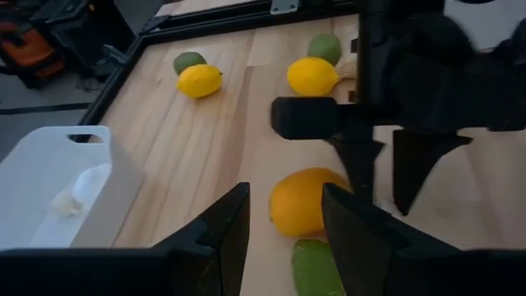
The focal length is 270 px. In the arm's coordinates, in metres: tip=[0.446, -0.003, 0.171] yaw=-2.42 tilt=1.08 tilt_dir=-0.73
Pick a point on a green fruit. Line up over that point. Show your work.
Green fruit: pixel (317, 267)
Going straight down, the gripper lands at: (314, 283)
Offset right in the image ~ 0.004 m
Offset up in the image ~ 0.012 m
Image right, in the arm's axes = (cos(yaw), sin(yaw)) = (cos(-2.42), sin(-2.42)) = (-0.751, -0.661)
Image up, in the arm's axes = (-sin(yaw), cos(yaw)) = (0.661, -0.751)
Move = offset right * image right + offset up * image up = 0.004 * (-0.751, -0.661) + 0.012 * (0.661, -0.751) = (0.005, -0.012) m
Target = tip + move = (0.446, -0.003) + (0.005, -0.012) = (0.451, -0.015) m
Distance to move = sqrt(0.005**2 + (-0.012)**2) = 0.013 m
Lined up before the move (within 0.02 m)? 0.013 < 0.02, so yes
